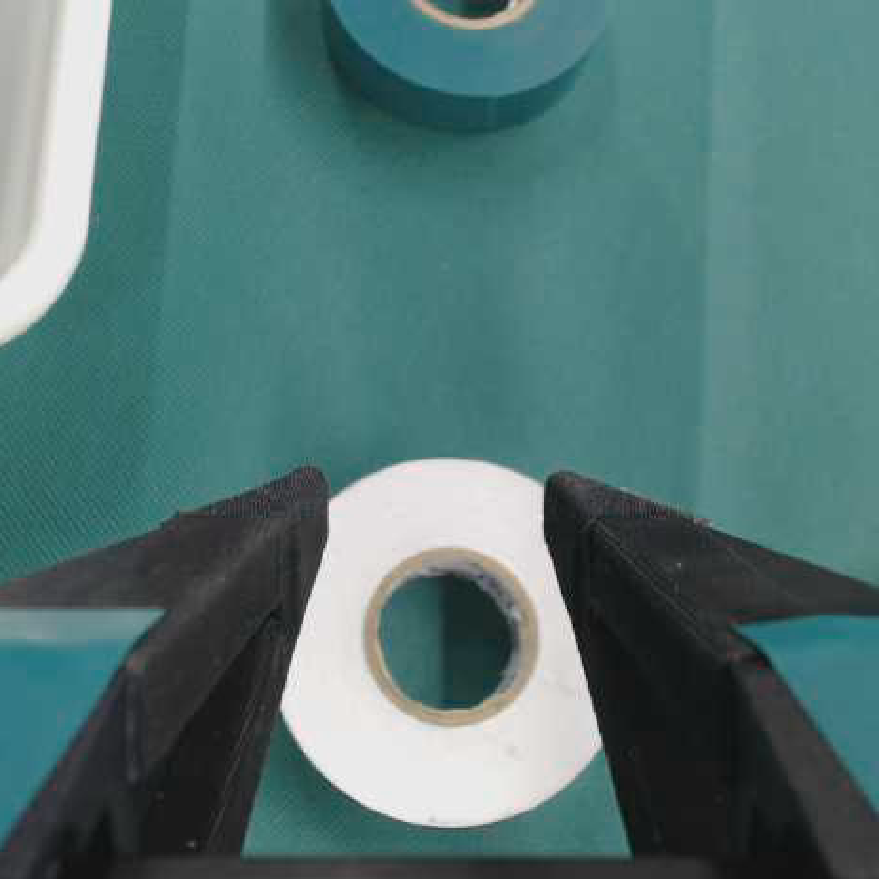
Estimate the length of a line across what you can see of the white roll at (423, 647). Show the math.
Physical size ≈ 7.5 cm
Edge pixels: (382, 470), (465, 824)
Size in the image = √((465 - 382)² + (824 - 470)²) = 364 px
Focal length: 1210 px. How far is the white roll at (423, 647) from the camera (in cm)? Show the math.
Depth = focal length × physical size / size in the image = 1210 × 7.5 / 364 = 24.9 cm
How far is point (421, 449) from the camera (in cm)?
28.2
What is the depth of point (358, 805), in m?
0.260
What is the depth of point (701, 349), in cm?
29.4
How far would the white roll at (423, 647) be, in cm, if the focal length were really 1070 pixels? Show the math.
Depth = focal length × physical size / size in the image = 1070 × 7.5 / 364 = 22.0 cm
